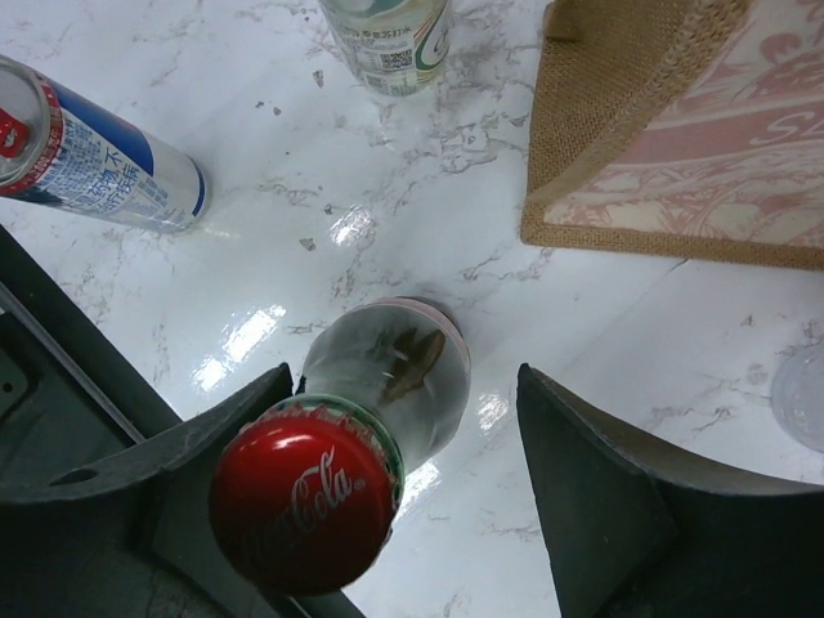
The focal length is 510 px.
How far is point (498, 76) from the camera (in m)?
0.307
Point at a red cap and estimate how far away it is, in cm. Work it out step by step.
Position in the image: (304, 496)
Edge pixels: (226, 557), (381, 444)
Apparent size = sqrt((381 - 226)**2 + (557 - 444)**2) = 192 px
True size ~ 2.7 cm
Distance = focal length * true size / apparent size = 510 * 2.7 / 192 = 7.2 cm
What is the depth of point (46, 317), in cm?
33.3
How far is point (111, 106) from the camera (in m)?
0.324
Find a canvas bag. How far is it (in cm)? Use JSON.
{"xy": [676, 144], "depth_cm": 18.4}
